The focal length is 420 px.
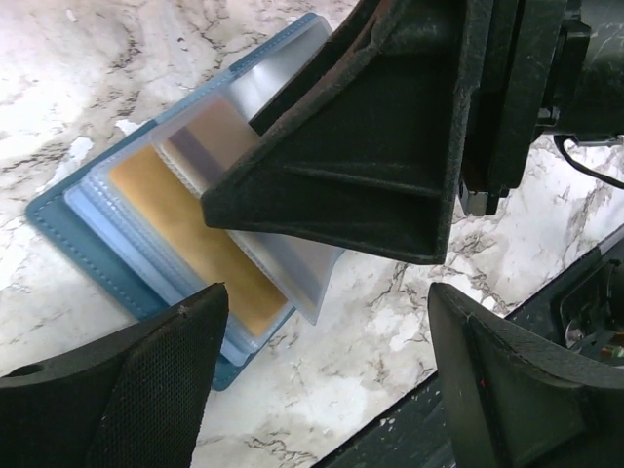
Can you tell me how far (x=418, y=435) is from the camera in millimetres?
247

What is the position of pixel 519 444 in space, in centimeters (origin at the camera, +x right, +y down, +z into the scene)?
(3.7, 3.7, 7.1)

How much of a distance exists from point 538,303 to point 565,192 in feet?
0.351

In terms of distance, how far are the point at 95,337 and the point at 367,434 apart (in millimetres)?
146

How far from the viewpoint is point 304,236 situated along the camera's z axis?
0.139 metres

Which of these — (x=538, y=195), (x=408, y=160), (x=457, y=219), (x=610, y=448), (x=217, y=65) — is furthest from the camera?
(x=538, y=195)

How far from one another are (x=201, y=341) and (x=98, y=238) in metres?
0.065

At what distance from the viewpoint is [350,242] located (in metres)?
0.134

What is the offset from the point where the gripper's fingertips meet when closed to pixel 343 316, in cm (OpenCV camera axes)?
(1.1, 2.3, 7.4)

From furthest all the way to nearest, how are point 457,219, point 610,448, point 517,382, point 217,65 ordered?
point 457,219 → point 217,65 → point 517,382 → point 610,448

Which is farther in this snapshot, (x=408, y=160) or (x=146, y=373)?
(x=408, y=160)

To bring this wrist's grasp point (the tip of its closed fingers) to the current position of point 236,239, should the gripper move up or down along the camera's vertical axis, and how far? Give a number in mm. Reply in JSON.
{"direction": "up", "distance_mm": 18}

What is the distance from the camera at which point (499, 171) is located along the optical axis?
121 mm

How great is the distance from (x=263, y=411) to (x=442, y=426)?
12.6cm

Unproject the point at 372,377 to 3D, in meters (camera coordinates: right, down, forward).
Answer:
(0.034, 0.080, 0.232)

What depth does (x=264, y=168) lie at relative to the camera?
13.1 cm

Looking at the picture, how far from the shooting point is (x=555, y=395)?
0.059 metres

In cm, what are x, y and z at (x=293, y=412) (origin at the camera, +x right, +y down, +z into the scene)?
(-0.8, 8.7, 20.5)

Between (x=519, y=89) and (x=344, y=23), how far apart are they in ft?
0.276

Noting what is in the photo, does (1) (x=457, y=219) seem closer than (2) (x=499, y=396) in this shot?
No

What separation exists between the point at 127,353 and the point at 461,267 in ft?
0.769

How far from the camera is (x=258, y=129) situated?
18.8 centimetres

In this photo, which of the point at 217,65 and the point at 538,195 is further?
the point at 538,195

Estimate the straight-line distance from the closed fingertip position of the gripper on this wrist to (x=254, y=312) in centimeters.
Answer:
4.0

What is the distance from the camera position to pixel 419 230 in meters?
0.128

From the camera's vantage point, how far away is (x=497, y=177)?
123mm

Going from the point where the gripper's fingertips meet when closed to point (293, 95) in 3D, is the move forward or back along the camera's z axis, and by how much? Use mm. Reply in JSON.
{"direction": "forward", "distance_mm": 30}
